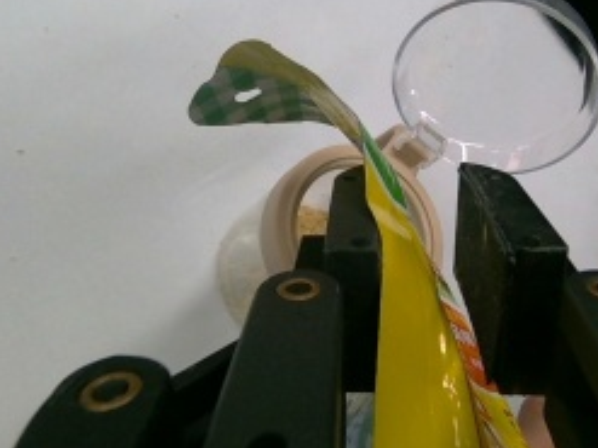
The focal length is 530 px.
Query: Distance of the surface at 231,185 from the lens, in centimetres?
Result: 30.1 centimetres
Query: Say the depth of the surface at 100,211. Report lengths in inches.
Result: 10.7 inches
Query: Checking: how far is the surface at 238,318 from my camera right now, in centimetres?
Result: 28.3 centimetres
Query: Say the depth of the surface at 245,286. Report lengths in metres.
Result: 0.287 metres
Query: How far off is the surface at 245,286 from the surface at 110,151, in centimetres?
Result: 9.8 centimetres
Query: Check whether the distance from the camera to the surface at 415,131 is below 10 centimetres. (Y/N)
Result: N
